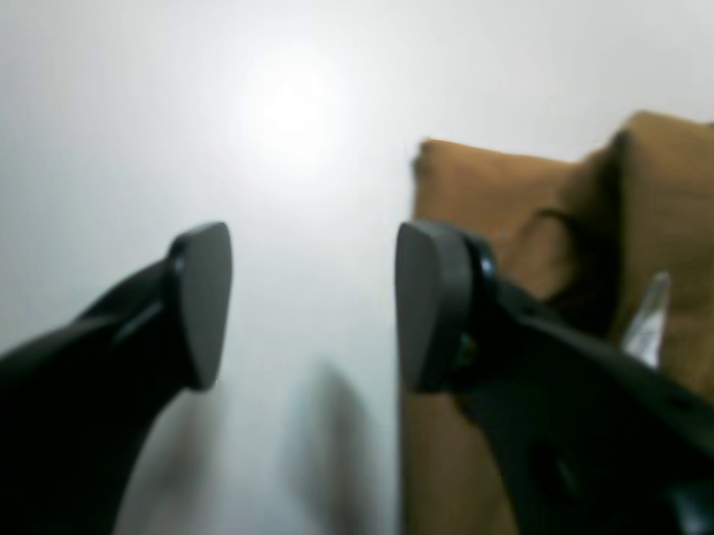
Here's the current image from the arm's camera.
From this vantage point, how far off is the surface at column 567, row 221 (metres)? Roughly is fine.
0.19 metres from the camera.
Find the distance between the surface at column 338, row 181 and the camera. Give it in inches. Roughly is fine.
The surface at column 338, row 181 sits about 7 inches away.
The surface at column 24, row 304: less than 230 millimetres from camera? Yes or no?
Yes
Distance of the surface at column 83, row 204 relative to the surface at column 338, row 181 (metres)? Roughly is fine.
About 0.11 metres apart.
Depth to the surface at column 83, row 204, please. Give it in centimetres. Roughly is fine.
It's 16 centimetres away.
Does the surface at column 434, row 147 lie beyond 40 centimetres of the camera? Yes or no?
No
